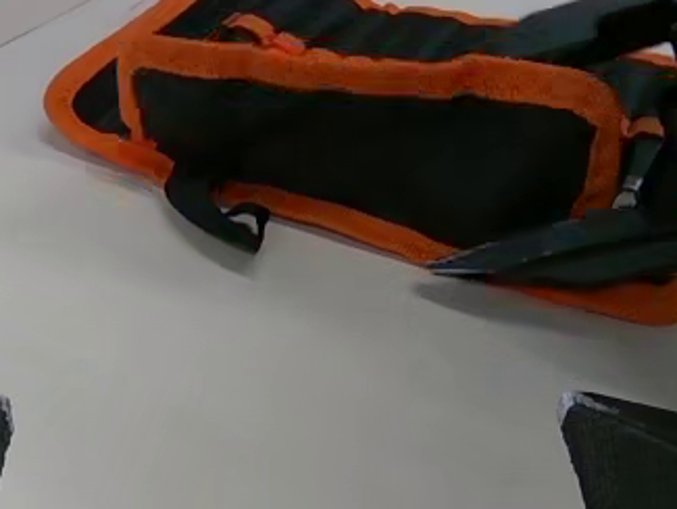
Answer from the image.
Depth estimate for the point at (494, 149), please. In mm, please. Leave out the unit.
230
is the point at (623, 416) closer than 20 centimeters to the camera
Yes.
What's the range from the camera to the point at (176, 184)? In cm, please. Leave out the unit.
26.4
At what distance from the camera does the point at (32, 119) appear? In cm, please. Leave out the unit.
29.8
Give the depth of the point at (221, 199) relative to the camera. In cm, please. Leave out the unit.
26.6
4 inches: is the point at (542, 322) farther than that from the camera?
Yes.
